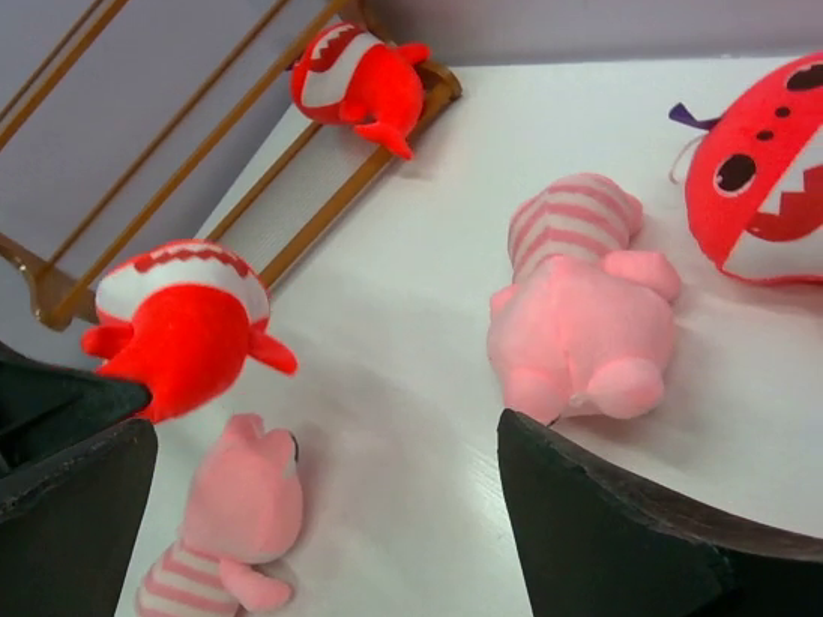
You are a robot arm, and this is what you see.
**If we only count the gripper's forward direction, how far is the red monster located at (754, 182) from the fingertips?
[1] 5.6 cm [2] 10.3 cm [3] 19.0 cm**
[3] 19.0 cm

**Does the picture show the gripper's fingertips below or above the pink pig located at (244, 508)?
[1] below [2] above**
[2] above

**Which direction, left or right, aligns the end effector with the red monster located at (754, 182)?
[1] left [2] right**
[2] right

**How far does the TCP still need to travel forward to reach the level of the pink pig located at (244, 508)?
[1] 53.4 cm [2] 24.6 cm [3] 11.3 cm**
[3] 11.3 cm

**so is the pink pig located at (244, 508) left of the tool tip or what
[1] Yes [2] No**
[1] Yes

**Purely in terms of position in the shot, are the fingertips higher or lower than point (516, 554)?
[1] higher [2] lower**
[1] higher

